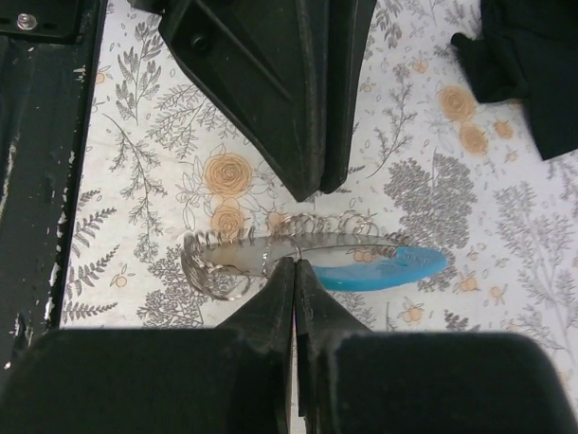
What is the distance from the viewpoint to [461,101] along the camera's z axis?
36.4 centimetres

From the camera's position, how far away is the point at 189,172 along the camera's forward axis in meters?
0.30

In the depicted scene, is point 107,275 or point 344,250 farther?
point 344,250

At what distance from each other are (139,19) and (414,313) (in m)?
0.35

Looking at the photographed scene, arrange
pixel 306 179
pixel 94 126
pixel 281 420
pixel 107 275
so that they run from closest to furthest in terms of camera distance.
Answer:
pixel 281 420, pixel 306 179, pixel 107 275, pixel 94 126

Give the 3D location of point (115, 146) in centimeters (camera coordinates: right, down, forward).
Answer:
(-13.9, -5.6, 29.9)

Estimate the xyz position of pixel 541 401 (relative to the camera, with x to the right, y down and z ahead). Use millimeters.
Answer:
(21, 15, 30)

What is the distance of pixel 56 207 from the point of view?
0.28m

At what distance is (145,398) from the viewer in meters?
0.03

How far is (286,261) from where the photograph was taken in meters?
0.14

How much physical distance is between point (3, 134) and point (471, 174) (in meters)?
0.40

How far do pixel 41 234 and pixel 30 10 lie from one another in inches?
7.47

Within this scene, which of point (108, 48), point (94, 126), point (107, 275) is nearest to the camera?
point (107, 275)

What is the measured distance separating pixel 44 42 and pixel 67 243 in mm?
174

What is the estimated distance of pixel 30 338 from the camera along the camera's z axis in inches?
9.98

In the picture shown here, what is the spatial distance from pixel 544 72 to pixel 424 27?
126mm

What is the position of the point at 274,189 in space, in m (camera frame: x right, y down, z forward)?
(-0.012, -0.023, 0.310)

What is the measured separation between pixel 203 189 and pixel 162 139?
0.06 m

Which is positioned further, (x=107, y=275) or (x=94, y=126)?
(x=94, y=126)

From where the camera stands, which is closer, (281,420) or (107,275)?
(281,420)

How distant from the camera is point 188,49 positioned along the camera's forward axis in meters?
0.14

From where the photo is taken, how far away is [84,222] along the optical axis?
0.28m

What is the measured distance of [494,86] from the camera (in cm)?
35.9
